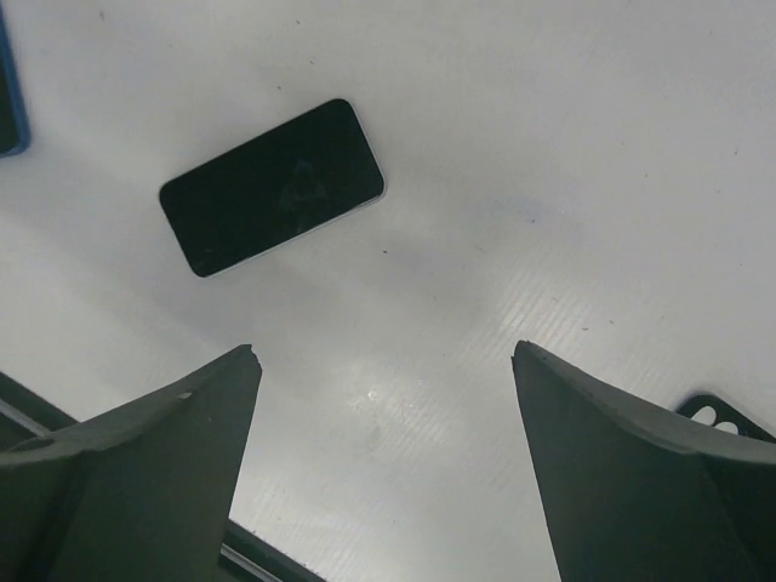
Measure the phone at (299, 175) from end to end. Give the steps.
True size ≈ 14.3 cm
Endpoints: (175, 234), (367, 143)
Size in pixels = √((367 - 175)² + (234 - 143)²) = 212 px
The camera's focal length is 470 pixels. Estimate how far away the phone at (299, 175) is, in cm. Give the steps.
Distance from the camera = focal length · true size / size in pixels = 470 · 14.3 / 212 = 31.7 cm
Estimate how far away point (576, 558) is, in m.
0.100
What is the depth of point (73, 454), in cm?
6.7
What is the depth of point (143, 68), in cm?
31.3
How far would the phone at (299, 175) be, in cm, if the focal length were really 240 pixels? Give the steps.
Distance from the camera = focal length · true size / size in pixels = 240 · 14.3 / 212 = 16.2 cm
